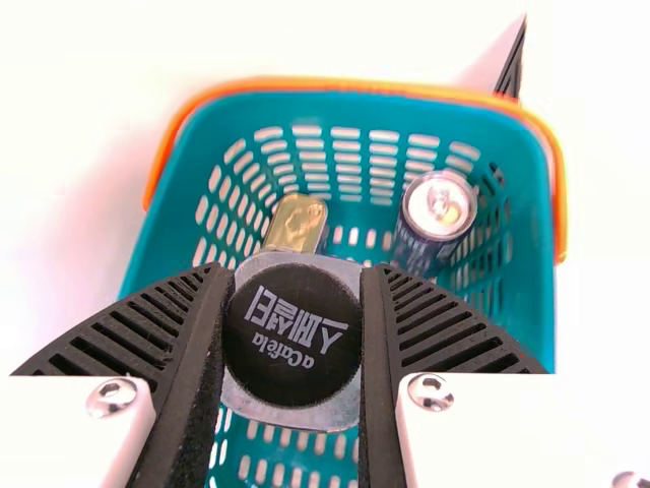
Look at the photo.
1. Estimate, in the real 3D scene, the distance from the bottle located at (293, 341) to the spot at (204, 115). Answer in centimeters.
24.1
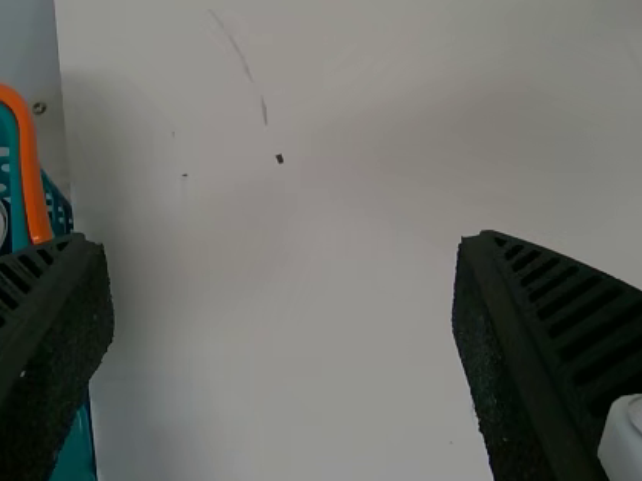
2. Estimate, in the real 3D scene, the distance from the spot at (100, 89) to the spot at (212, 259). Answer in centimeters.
14.6
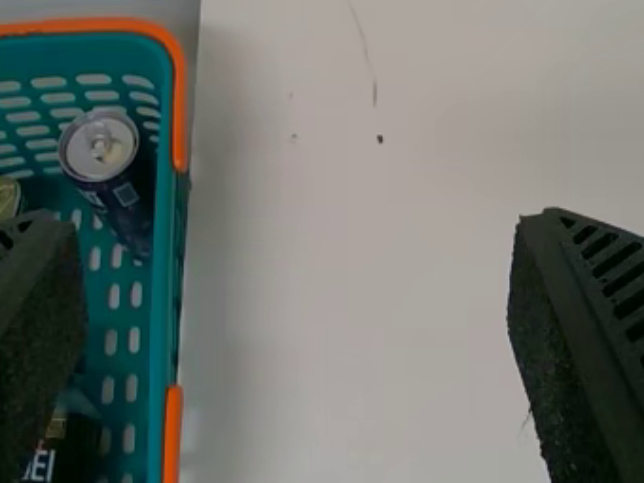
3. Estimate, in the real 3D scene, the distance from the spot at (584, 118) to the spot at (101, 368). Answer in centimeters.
40.9
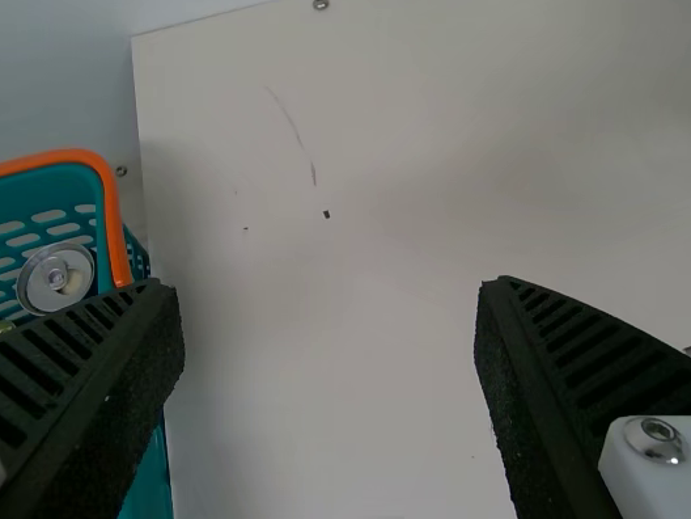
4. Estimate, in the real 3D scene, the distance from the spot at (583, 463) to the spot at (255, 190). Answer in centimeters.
32.8
